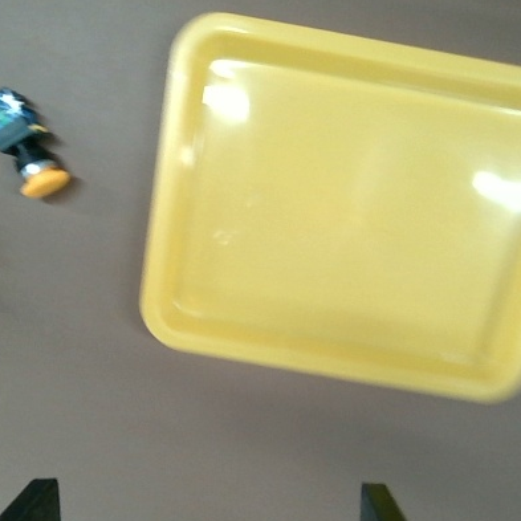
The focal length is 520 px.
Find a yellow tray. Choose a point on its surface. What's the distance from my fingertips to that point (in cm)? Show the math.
Where the fingertips would meet: pixel (214, 493), depth: about 16.4 cm
Yellow tray: pixel (373, 206), depth: about 43.4 cm
Forward = object depth - fingertip depth = 43.4 - 16.4 = 27.0 cm
Right of the fingertips: about 11.6 cm
Down from the fingertips: about -14.5 cm
Total distance = sqrt(forward^2 + right^2 + down^2) = sqrt(27.0^2 + 11.6^2 + (-14.5)^2) = 32.8 cm
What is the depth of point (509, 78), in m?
0.391
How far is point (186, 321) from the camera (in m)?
0.452
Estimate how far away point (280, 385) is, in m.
0.468
